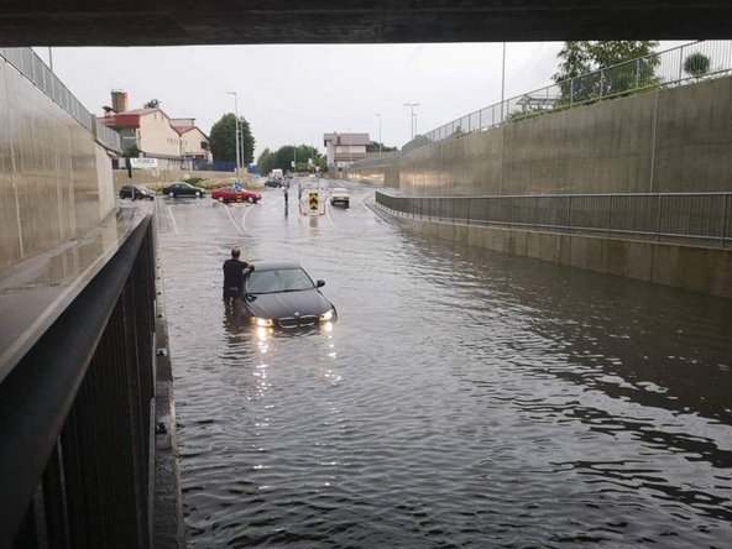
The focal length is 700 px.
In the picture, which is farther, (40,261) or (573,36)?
(40,261)

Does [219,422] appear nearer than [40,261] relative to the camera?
Yes

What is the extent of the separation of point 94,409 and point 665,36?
10921 millimetres

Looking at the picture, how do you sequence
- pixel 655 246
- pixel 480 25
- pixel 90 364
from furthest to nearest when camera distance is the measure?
pixel 655 246 > pixel 480 25 > pixel 90 364

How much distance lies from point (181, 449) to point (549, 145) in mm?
24514

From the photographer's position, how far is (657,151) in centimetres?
2134

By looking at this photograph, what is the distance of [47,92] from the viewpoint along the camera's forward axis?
24.8 m

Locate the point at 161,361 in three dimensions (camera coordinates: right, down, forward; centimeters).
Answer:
(-265, 113, 899)

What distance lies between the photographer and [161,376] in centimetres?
832

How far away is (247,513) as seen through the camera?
19.4 feet

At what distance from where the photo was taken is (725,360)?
10902mm

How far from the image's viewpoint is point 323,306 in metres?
13.3

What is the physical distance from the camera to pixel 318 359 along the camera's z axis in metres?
11.1

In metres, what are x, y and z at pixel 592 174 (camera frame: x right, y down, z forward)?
(8.18, -3.58, 25.17)

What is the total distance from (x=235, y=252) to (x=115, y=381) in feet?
40.4

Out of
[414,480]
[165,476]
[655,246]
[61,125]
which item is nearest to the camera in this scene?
[165,476]

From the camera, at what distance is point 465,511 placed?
5952 millimetres

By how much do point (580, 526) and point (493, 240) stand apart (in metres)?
23.4

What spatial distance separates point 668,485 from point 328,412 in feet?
12.8

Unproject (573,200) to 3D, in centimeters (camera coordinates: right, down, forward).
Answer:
(705, -250, 2378)

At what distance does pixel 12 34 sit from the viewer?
10010 mm

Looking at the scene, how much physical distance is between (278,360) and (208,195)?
71156 mm

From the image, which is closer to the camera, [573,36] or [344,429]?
[344,429]
